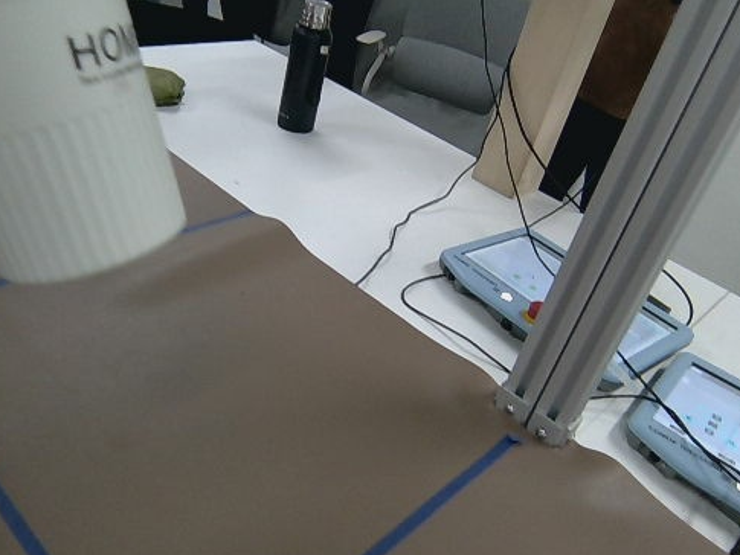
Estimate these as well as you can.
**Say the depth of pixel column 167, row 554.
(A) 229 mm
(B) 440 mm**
B

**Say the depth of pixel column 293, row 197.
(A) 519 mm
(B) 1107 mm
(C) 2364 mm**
B

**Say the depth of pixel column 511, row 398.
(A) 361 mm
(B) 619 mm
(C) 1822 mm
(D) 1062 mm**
B

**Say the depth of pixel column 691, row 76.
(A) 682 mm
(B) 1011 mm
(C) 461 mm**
C

